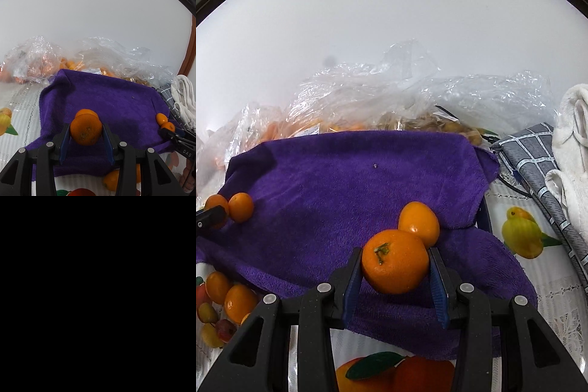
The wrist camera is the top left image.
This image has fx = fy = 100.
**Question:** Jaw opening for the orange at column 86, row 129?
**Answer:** 3.7 cm

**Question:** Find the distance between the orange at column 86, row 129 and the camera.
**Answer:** 10.1 cm

